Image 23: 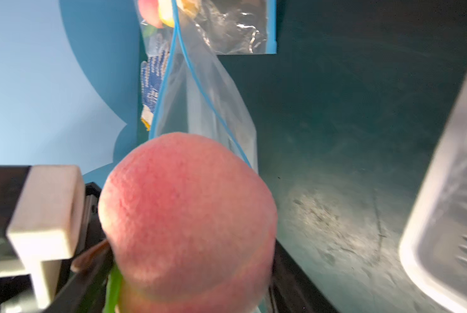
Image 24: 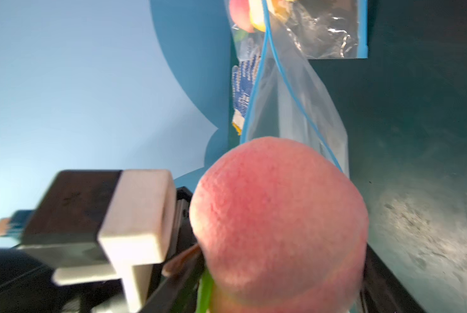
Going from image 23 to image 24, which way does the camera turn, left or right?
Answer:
left
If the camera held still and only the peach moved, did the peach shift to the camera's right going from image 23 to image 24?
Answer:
yes
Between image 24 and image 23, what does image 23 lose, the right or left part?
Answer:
left
